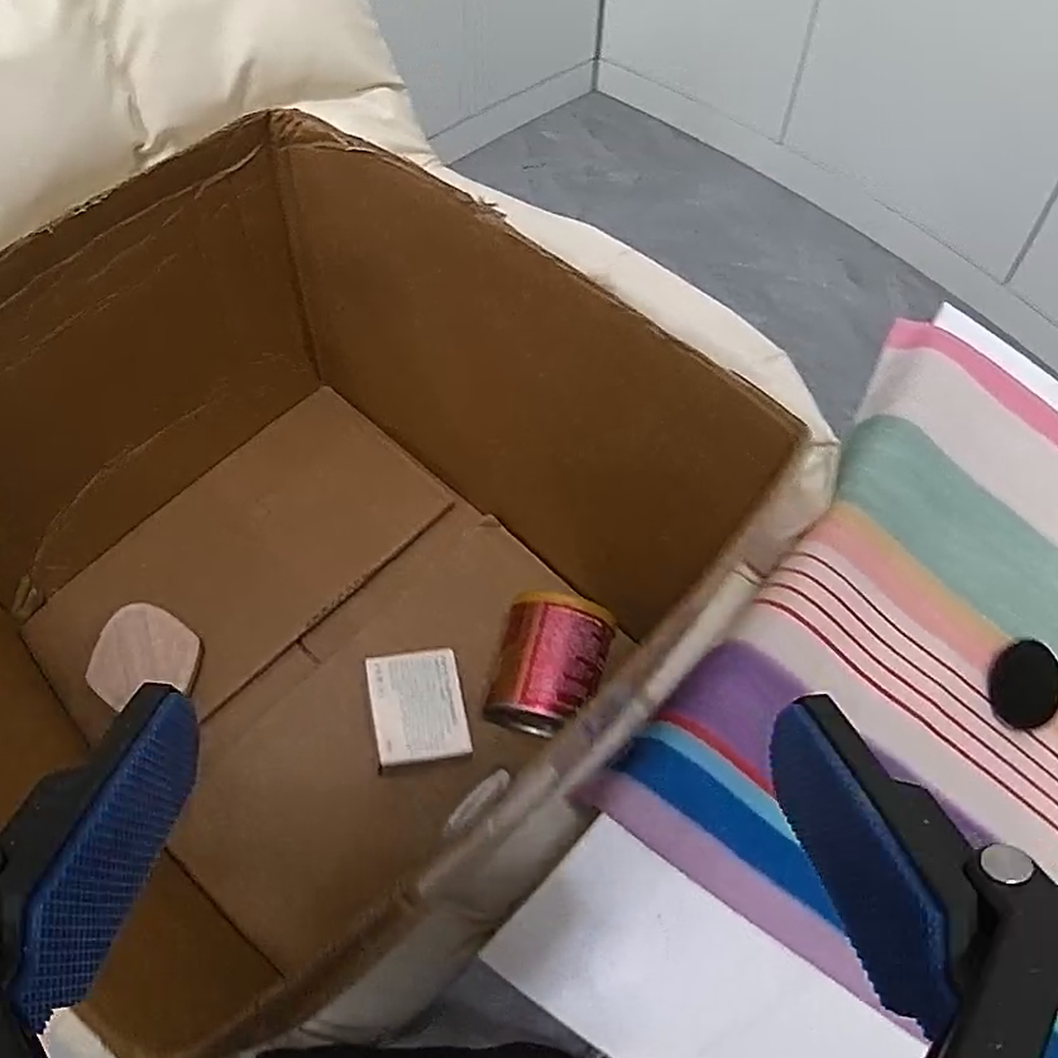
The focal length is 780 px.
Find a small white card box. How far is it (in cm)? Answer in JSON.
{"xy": [420, 708], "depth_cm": 35.0}
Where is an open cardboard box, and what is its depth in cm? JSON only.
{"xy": [350, 282], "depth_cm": 39.9}
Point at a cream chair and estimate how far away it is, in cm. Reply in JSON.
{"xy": [34, 80], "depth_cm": 37.0}
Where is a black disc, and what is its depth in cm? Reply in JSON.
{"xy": [1029, 683], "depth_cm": 34.7}
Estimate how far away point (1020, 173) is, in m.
0.902
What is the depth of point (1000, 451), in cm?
43.6
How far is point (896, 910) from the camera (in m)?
0.069
